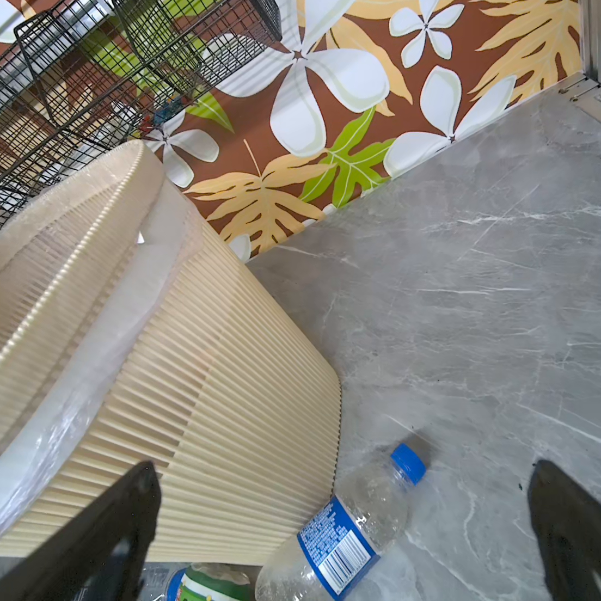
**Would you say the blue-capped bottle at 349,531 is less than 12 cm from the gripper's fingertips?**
No

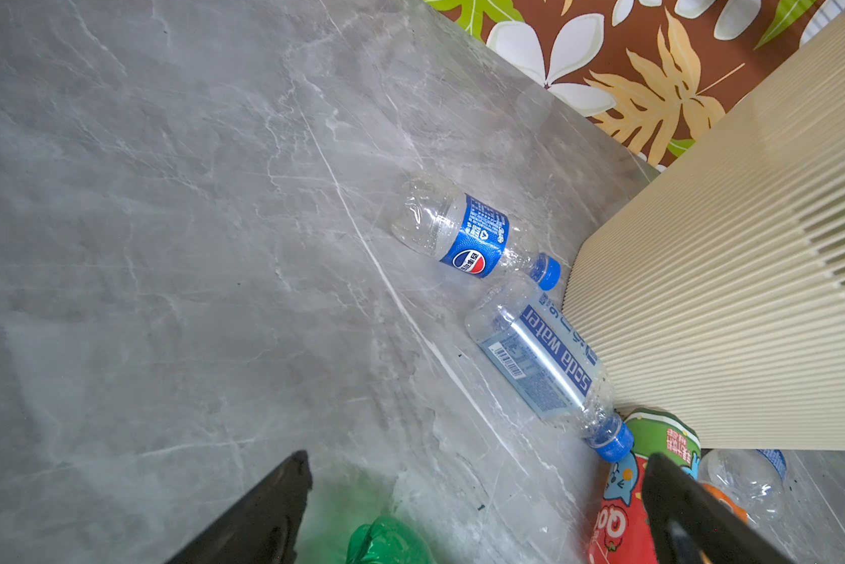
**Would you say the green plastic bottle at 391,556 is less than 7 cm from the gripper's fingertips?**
No

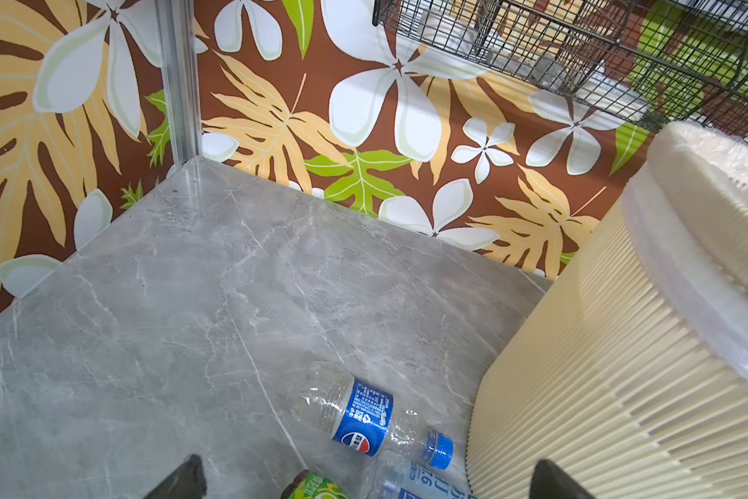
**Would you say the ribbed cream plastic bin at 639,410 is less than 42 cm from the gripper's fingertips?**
Yes

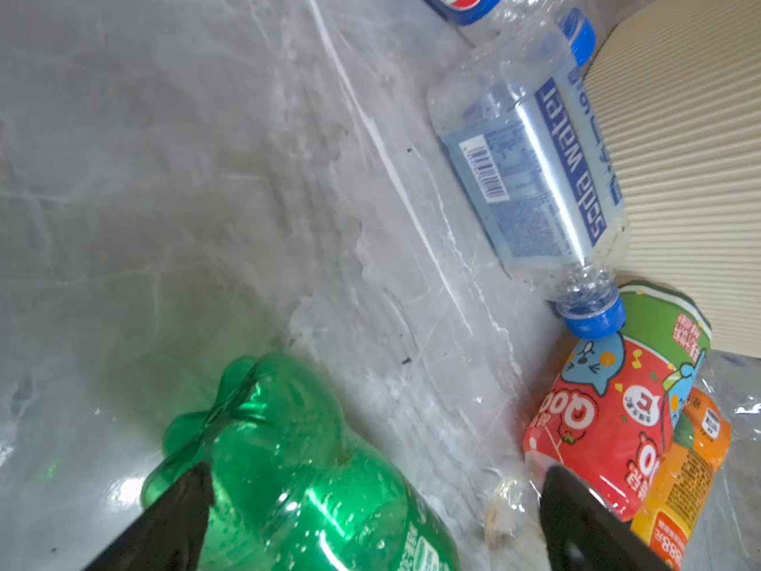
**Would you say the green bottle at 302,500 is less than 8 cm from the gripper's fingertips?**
Yes

